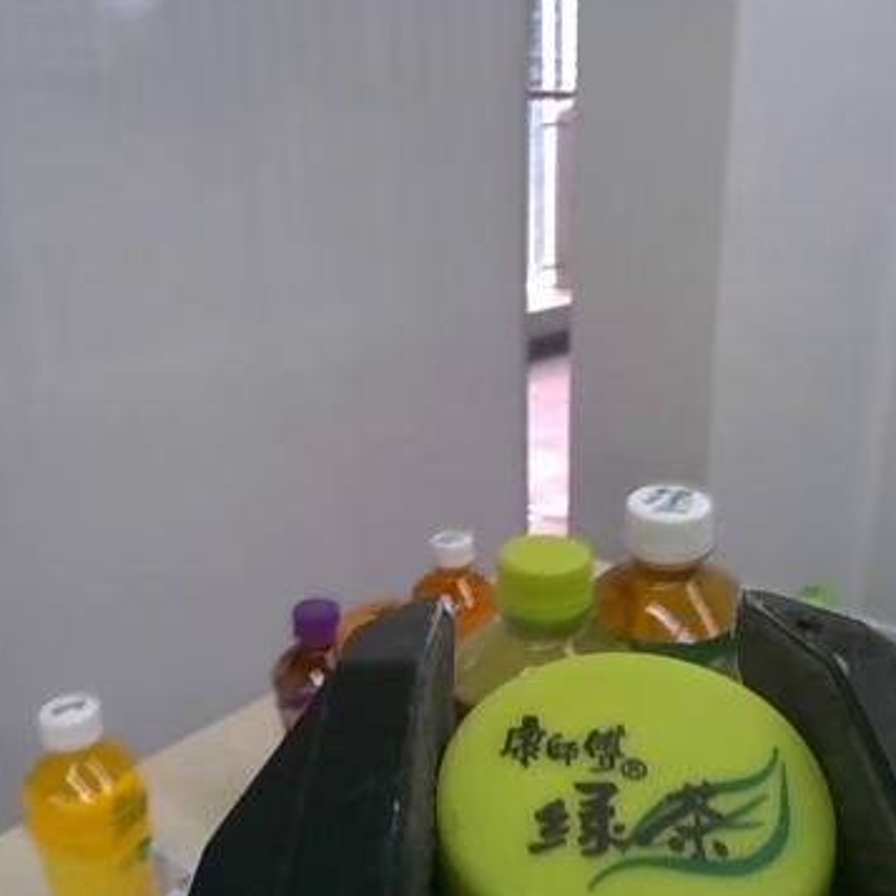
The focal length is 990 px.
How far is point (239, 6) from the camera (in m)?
0.786
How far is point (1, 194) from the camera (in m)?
0.688
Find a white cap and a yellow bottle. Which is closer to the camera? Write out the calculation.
White cap: pixel (668, 518), depth ≈ 32.7 cm
Yellow bottle: pixel (89, 826), depth ≈ 48.5 cm
Compare the depths: 32.7 < 48.5
Closer: white cap
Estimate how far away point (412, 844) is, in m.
0.065
